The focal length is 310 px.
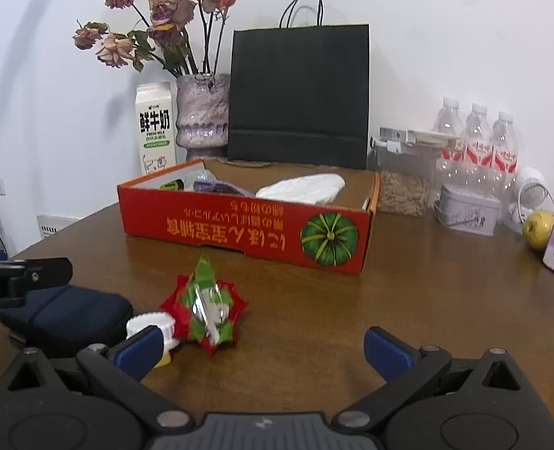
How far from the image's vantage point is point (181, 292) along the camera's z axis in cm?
20.4

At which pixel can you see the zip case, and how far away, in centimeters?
[65,314], 19.0 centimeters

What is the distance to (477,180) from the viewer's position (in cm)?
49.8

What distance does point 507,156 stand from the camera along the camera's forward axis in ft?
1.516

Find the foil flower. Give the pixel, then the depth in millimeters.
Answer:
[206, 309], 200 millimeters

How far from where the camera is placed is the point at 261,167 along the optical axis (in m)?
0.547

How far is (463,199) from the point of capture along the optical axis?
442mm

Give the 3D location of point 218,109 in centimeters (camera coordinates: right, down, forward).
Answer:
(-10.8, -22.1, 55.1)

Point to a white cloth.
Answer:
[304,187]

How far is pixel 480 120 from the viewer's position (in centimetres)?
48.8

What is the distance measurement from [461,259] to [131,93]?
32.81 inches

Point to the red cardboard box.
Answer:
(247, 235)

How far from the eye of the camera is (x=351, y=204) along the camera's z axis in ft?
1.685

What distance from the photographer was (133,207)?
1.248 feet

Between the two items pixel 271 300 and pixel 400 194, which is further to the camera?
pixel 400 194

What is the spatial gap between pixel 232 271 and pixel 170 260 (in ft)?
0.261

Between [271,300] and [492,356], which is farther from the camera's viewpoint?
[271,300]

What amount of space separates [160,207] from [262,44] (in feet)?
1.157

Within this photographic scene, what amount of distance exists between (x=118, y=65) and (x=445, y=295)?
0.624 m

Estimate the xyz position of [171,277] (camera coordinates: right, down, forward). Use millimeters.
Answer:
(-109, 53, 303)

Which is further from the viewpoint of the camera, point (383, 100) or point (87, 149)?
point (87, 149)
